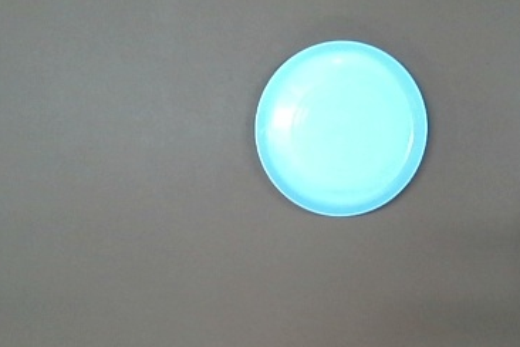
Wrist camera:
Quick check: width of the blue plate in inches? Digits only. 7
